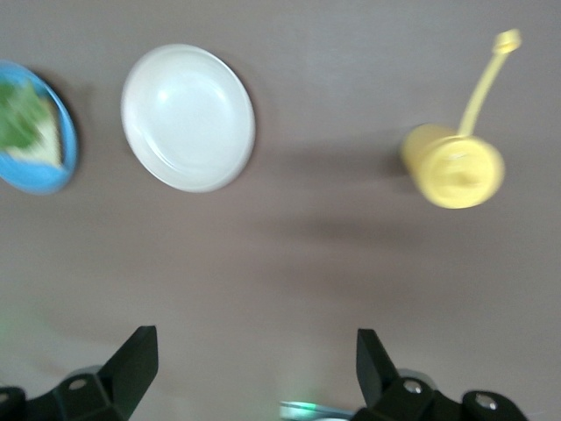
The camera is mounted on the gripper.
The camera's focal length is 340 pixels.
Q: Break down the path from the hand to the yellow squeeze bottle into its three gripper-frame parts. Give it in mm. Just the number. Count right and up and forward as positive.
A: 160, 80, 130
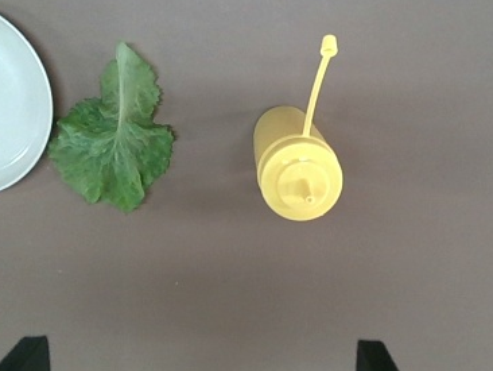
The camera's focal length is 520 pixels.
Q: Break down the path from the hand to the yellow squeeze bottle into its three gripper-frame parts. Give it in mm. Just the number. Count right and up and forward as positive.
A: 53, 31, 223
